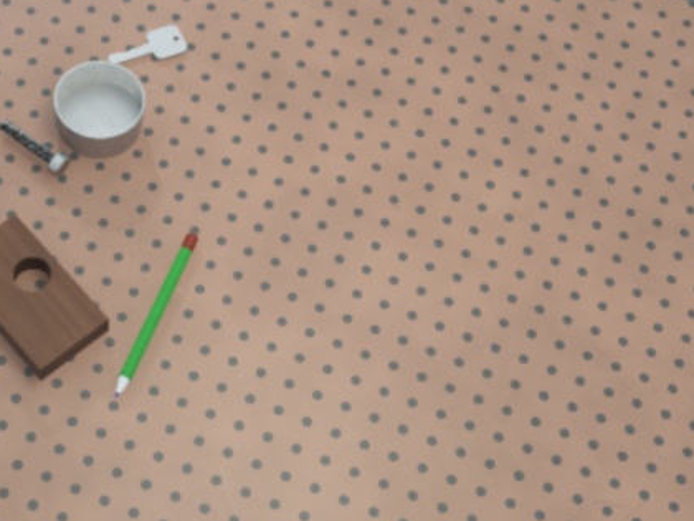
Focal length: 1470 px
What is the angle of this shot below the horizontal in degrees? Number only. 62
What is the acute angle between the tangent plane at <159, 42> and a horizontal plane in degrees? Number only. 1
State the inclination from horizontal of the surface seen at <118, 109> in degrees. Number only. 0
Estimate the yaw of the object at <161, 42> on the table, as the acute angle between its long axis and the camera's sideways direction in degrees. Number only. 26
